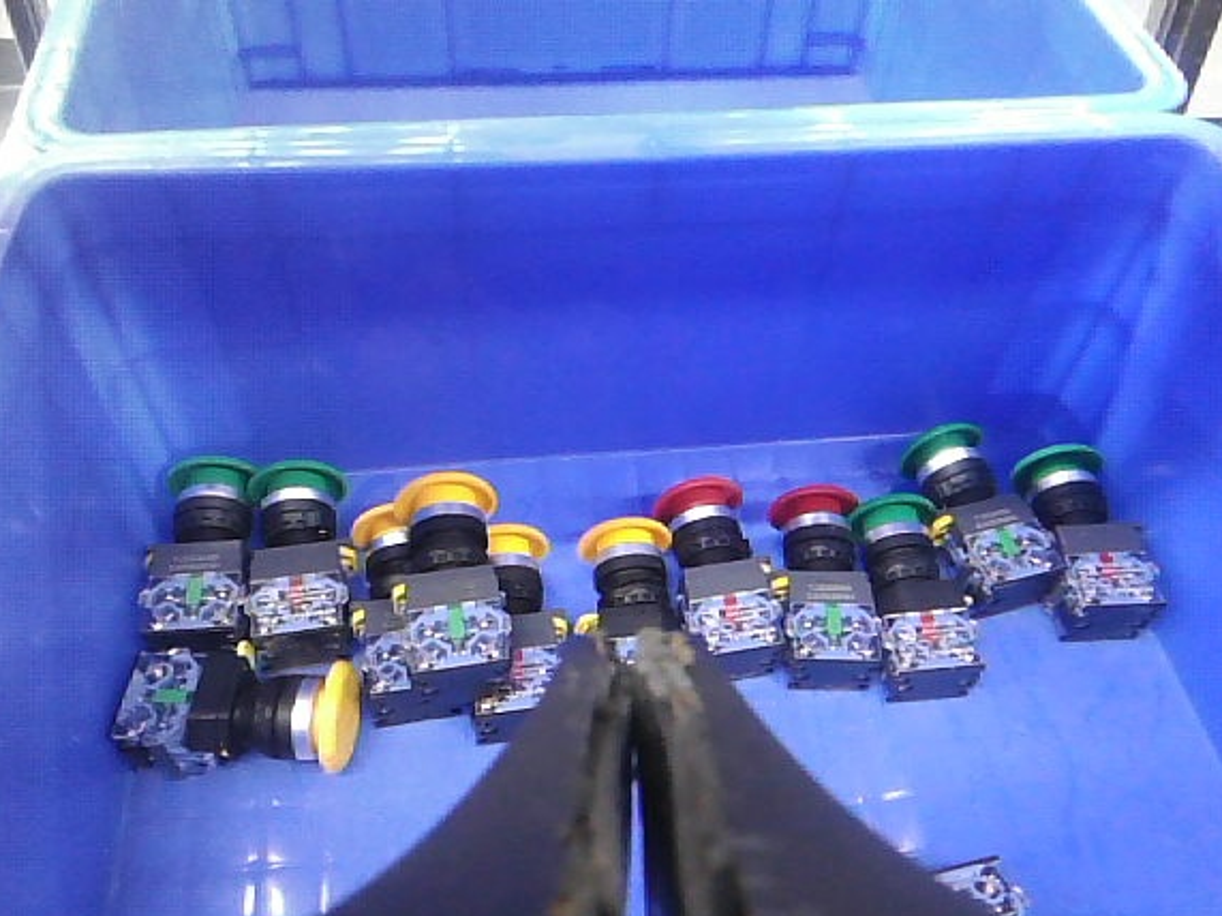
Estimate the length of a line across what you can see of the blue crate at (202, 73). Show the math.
True span ≈ 42.3 cm
Edges: (33, 75), (1180, 75)
Apparent span = 1180 − 33 = 1147 px
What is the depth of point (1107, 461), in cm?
45.5
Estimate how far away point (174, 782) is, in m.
0.370
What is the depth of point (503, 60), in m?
0.672
